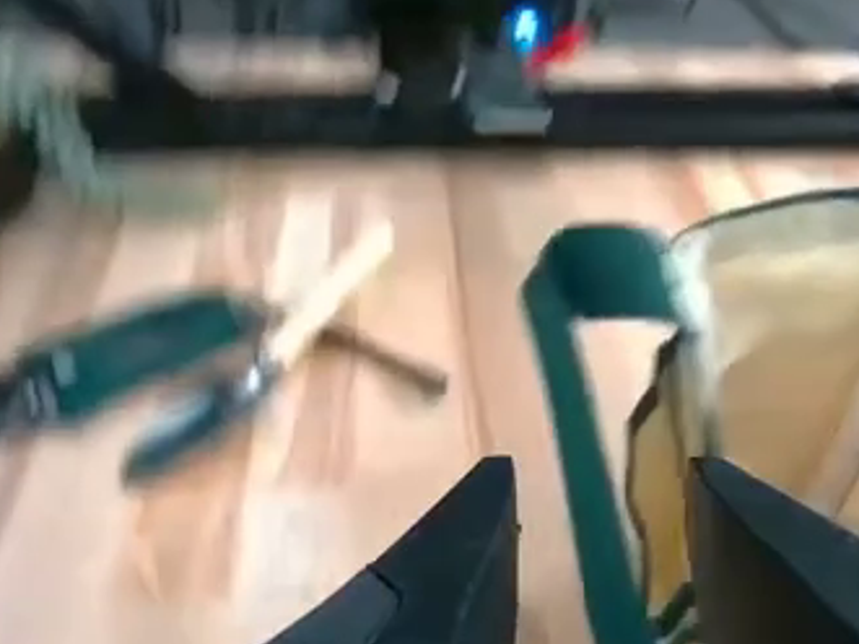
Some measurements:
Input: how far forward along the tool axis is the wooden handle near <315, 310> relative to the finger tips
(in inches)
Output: Around 11 inches.
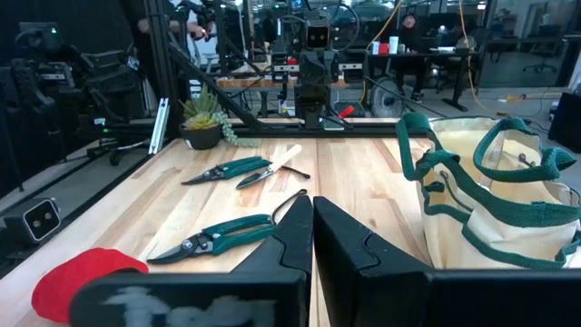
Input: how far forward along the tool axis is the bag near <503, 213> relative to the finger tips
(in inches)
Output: Around 4 inches.
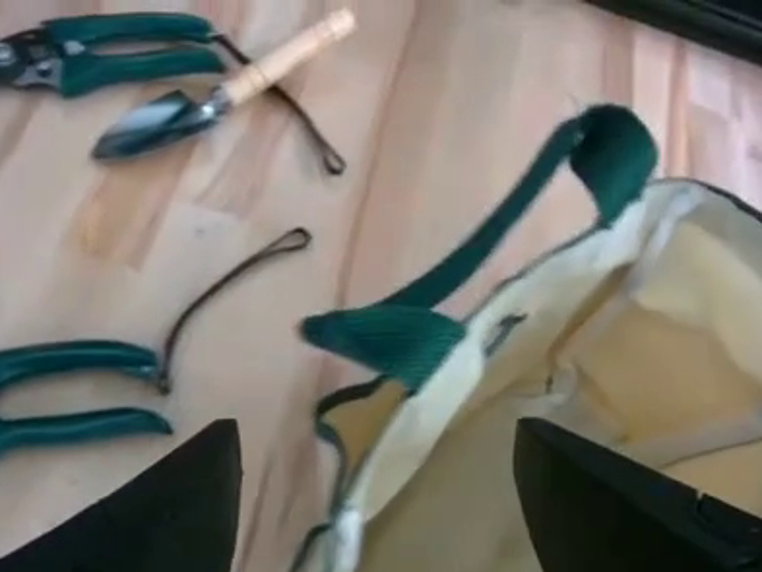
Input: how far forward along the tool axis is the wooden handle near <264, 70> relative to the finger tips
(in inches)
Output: Around 12 inches.
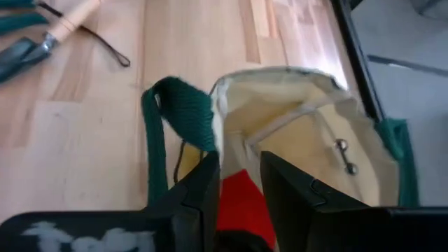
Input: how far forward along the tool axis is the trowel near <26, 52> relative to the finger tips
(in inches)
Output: Around 6 inches.
